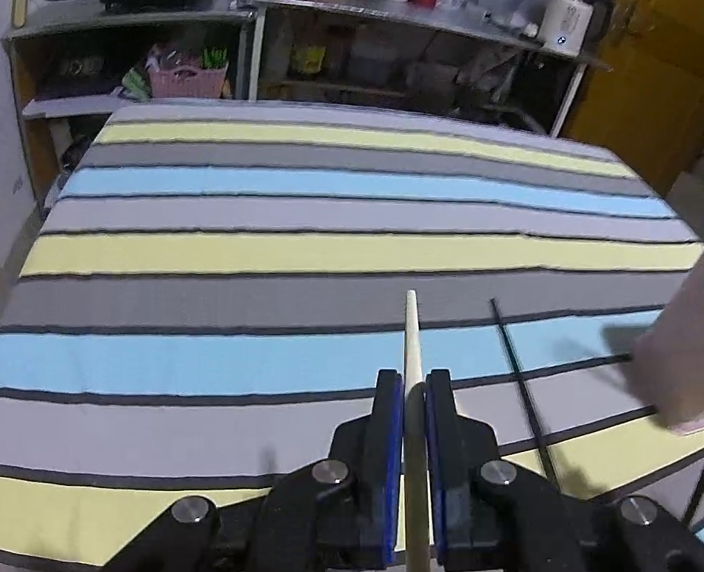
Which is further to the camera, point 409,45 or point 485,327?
point 409,45

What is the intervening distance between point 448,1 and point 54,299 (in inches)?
63.49

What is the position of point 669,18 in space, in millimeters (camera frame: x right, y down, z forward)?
(1136, -990, 1138)

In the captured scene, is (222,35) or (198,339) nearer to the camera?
(198,339)

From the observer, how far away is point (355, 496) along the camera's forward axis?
0.08 metres

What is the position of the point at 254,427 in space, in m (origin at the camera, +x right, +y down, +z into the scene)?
(-0.058, 0.081, 0.249)

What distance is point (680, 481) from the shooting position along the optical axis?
0.24 meters

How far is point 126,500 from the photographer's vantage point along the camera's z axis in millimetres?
202

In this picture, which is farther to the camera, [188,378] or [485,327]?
[485,327]

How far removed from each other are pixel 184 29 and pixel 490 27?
0.92 meters

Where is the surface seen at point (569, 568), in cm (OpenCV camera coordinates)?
(3.0, 4.3, 5.2)

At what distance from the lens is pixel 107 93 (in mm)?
1087

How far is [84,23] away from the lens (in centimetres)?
85.9

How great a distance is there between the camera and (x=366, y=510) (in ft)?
0.24

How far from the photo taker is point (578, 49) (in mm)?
1155

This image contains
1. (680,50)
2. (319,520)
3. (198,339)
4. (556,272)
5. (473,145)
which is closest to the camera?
(319,520)

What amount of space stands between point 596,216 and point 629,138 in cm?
145.6

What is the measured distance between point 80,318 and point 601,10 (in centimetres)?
152.1

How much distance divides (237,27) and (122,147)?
798 millimetres

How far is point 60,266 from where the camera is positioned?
30.3 cm

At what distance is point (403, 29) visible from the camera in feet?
4.55

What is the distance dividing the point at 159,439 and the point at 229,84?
1.12 metres

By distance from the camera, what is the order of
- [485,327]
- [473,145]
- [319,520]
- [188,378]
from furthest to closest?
[473,145], [485,327], [188,378], [319,520]
